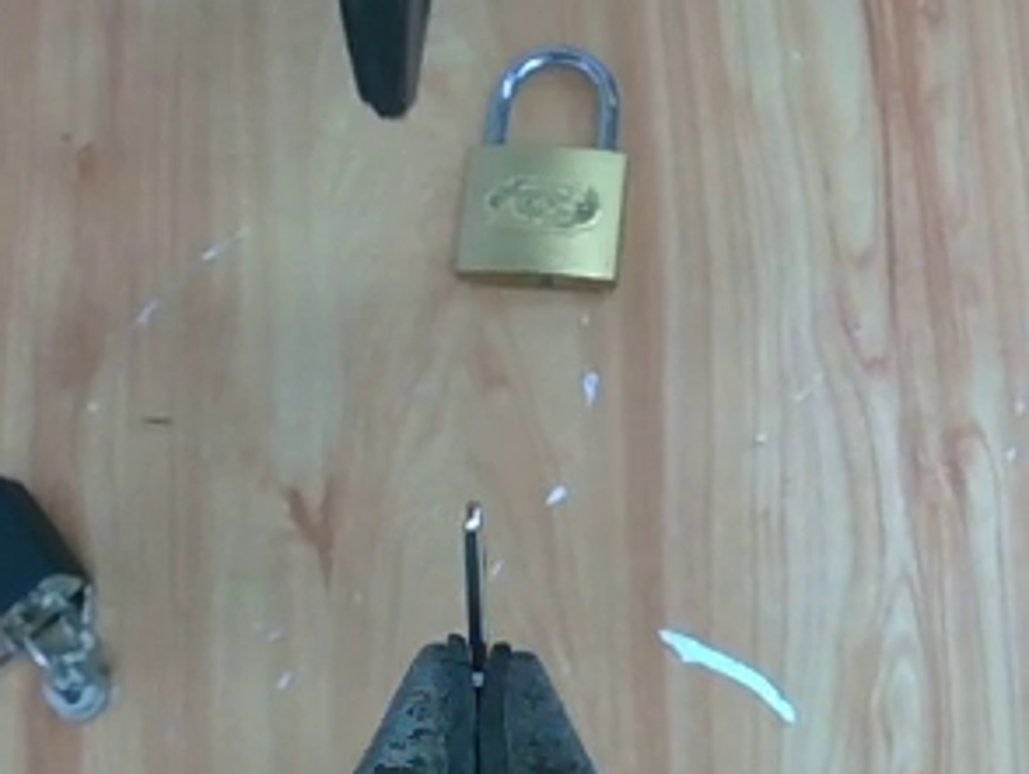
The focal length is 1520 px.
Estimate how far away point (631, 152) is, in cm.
35.5
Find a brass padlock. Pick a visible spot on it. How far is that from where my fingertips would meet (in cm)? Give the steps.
Where the fingertips would meet: pixel (482, 684), depth ~ 14.9 cm
Brass padlock: pixel (547, 190), depth ~ 34.6 cm
Forward = object depth - fingertip depth = 34.6 - 14.9 = 19.7 cm
Right of the fingertips ~ 1.3 cm
Down from the fingertips ~ -8.9 cm
Total distance = sqrt(forward**2 + right**2 + down**2) = sqrt(19.7**2 + 1.3**2 + (-8.9)**2) = 21.7 cm
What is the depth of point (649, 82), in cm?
35.7
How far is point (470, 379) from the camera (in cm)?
35.0
